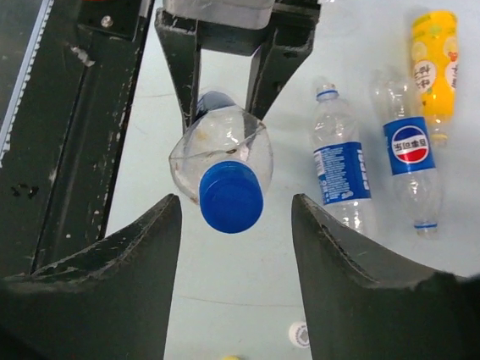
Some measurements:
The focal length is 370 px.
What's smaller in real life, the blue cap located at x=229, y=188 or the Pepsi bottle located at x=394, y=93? the blue cap
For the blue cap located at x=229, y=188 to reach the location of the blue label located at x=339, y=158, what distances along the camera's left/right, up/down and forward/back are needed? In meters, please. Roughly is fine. 0.14 m right; 0.01 m up; 0.31 m forward
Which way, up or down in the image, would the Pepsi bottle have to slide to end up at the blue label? down
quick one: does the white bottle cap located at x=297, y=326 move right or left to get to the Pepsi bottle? right
